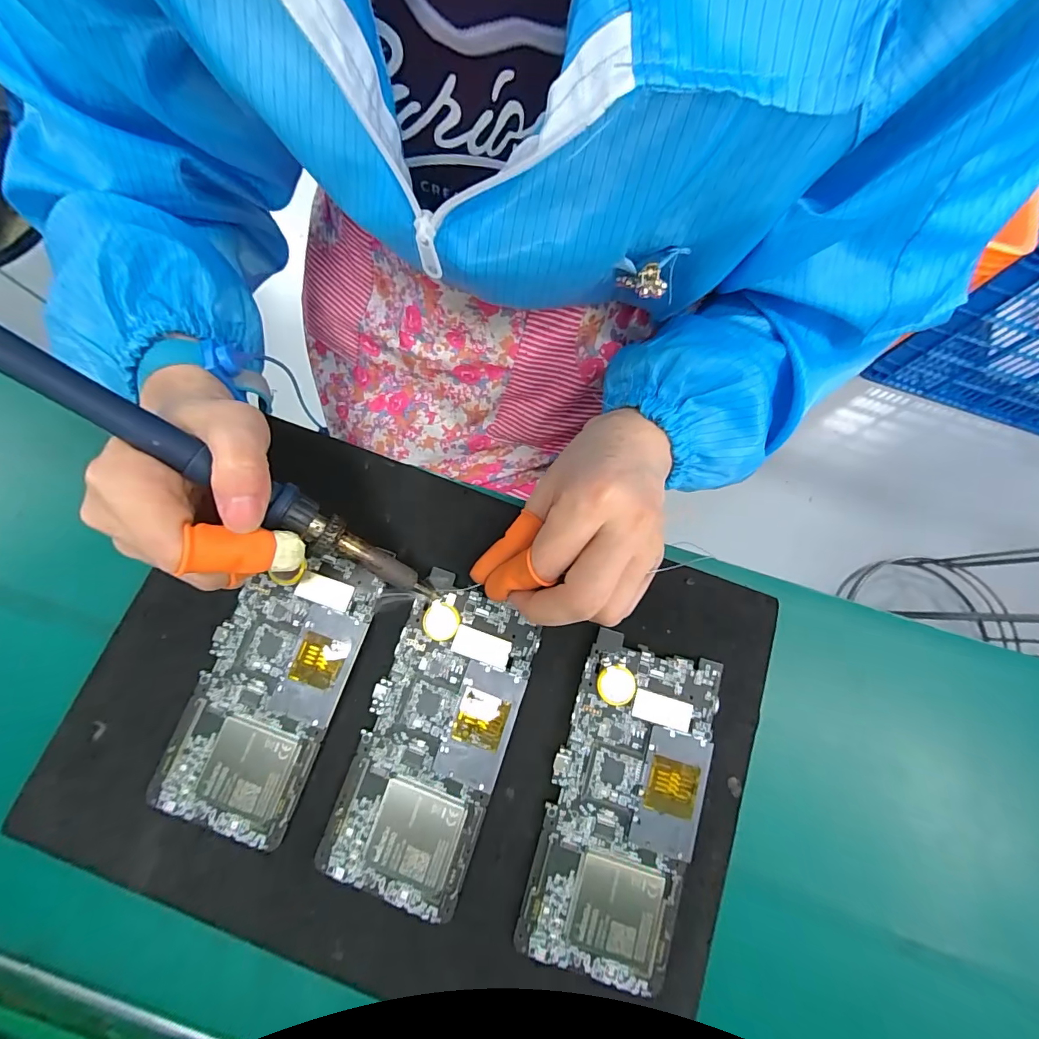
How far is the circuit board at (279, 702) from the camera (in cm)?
23.3
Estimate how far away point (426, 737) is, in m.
0.224
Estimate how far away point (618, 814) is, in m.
0.218
